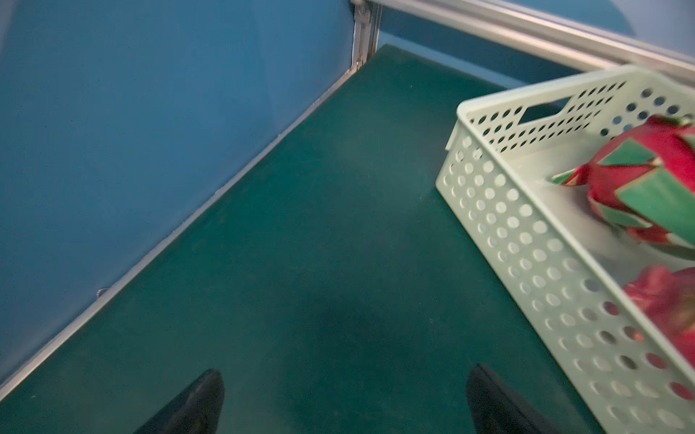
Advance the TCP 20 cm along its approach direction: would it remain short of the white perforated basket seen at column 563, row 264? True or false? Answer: false
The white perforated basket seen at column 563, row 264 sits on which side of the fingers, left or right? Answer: Right.
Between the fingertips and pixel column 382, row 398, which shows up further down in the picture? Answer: Pixel column 382, row 398.
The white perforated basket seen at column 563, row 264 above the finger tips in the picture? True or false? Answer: True.
